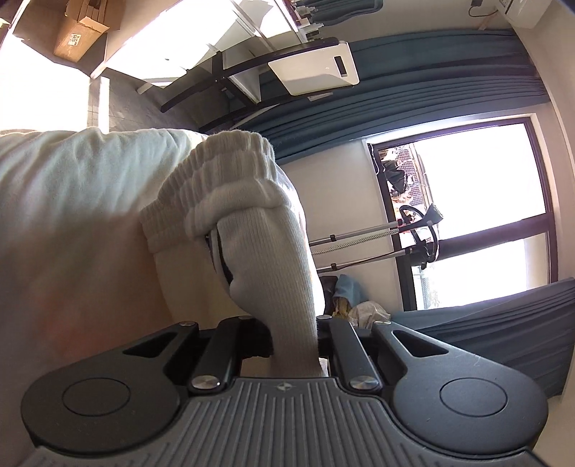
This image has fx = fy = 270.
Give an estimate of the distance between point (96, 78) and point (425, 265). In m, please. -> Approximately 1.698 meters.
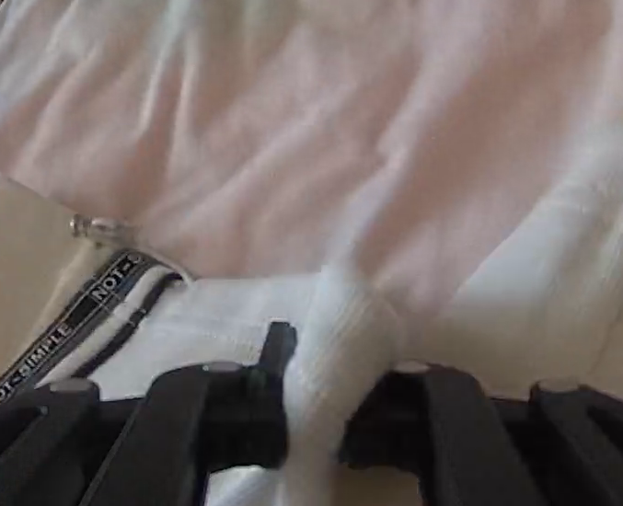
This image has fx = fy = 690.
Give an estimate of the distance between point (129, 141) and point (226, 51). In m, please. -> Approximately 0.051 meters.
